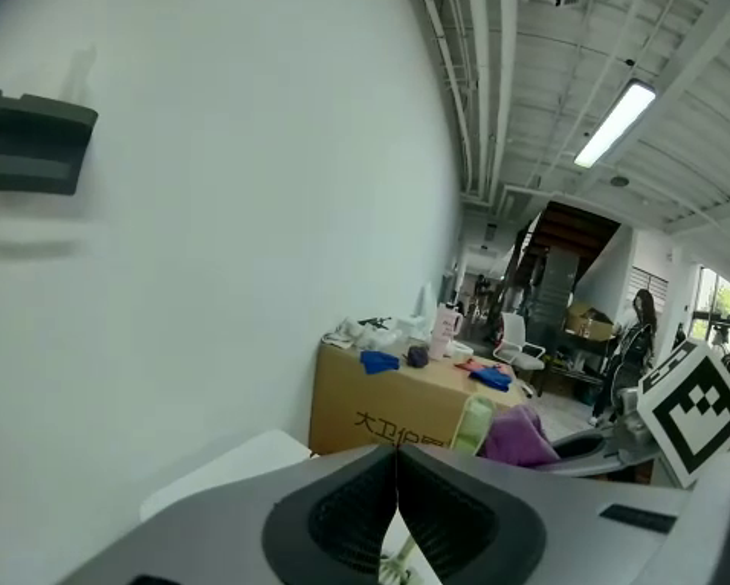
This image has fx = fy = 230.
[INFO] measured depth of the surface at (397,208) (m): 1.26
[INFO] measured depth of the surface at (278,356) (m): 0.68
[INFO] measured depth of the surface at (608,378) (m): 1.63
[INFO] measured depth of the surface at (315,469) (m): 0.07
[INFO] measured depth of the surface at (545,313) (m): 2.43
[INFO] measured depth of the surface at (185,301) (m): 0.40
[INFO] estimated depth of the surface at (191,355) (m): 0.42
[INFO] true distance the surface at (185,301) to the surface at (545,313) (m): 3.36
